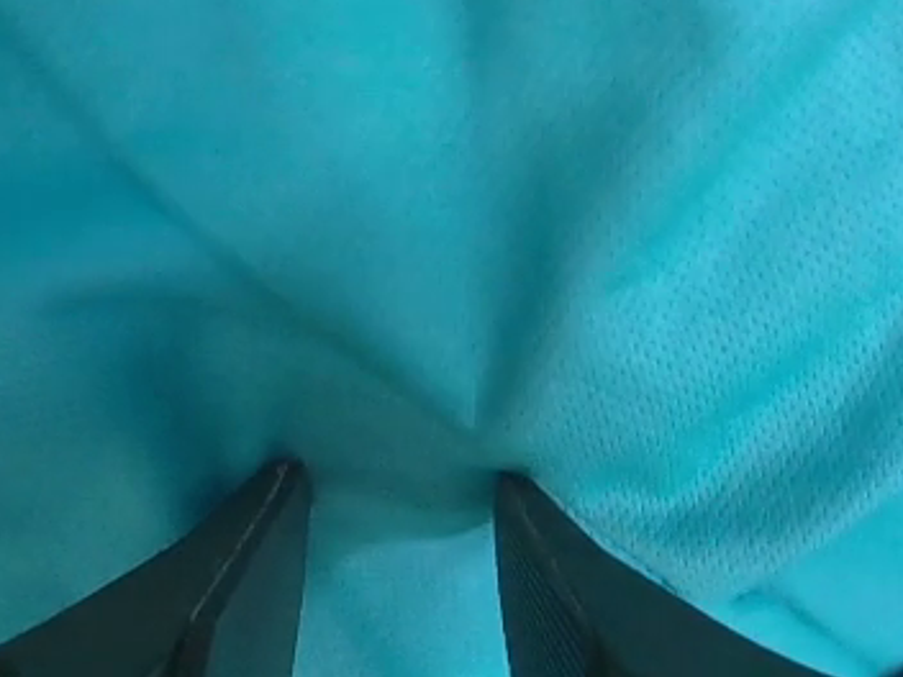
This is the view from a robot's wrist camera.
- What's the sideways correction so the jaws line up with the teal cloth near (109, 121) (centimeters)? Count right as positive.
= -3.3
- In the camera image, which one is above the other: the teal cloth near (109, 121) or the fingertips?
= the teal cloth near (109, 121)
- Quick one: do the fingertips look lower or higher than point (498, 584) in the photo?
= higher
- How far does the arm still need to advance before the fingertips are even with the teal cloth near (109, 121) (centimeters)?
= 1.5
